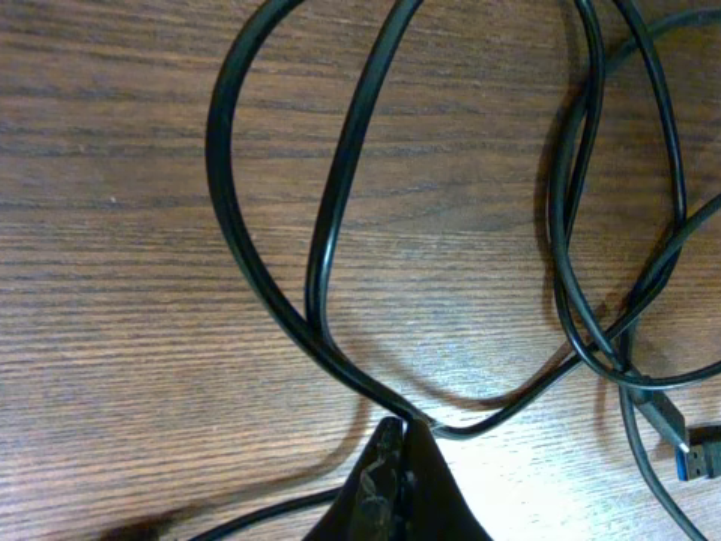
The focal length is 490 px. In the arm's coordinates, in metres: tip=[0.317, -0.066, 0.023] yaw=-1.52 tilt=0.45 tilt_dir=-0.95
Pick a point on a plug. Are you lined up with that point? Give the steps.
Plug: at (718, 456)
Where the gripper would land: (358, 370)
Offset right in the picture ~ 0.145 m
Offset up in the picture ~ -0.058 m
Picture right, in the arm's axes = (cos(yaw), sin(yaw)) = (cos(-1.52), sin(-1.52)) = (0.051, -0.999)
Picture up, in the arm's axes = (-sin(yaw), cos(yaw)) = (0.999, 0.051)
Move = offset right * picture right + offset up * picture up = 0.145 * (0.051, -0.999) + (-0.058) * (0.999, 0.051) = (-0.051, -0.148) m
Goal = tip + move = (0.317, -0.066) + (-0.051, -0.148) = (0.266, -0.214) m
Distance to move = sqrt((-0.051)**2 + (-0.148)**2) = 0.157 m
Lined up (within 0.02 m)? 0.157 >= 0.02, so no
